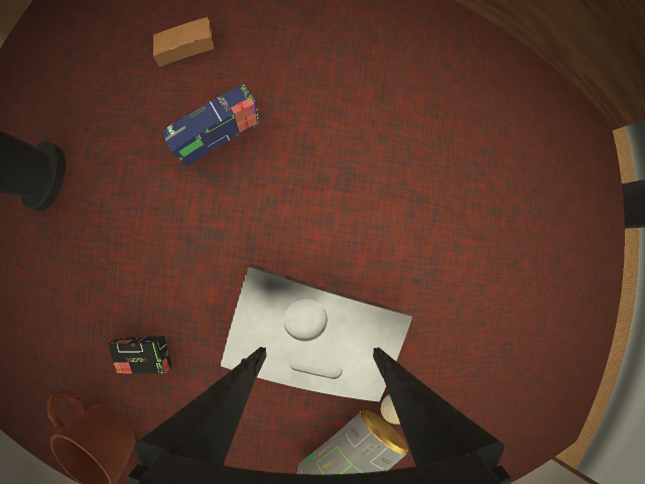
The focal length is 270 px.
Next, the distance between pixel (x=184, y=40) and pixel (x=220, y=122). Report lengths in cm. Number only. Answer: 14.8
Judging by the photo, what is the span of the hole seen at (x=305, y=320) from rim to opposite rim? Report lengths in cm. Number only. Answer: 3.9
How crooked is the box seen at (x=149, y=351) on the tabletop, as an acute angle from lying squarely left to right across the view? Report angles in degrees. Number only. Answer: 8
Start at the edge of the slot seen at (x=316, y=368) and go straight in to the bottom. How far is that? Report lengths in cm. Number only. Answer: 0.4
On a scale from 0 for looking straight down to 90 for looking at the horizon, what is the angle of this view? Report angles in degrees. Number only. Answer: 10
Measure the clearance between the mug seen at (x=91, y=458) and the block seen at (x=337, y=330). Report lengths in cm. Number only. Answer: 18.6
